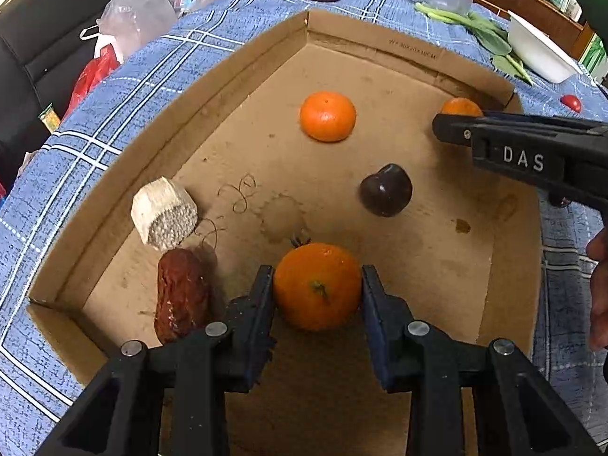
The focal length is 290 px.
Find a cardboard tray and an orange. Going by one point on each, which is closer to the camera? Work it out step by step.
Cardboard tray: at (461, 253), depth ≈ 14.7 cm
Orange: at (318, 279), depth ≈ 10.0 cm
Depths: 10.0 < 14.7
Answer: orange
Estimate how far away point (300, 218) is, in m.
0.15
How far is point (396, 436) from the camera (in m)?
0.09
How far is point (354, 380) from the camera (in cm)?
10.7
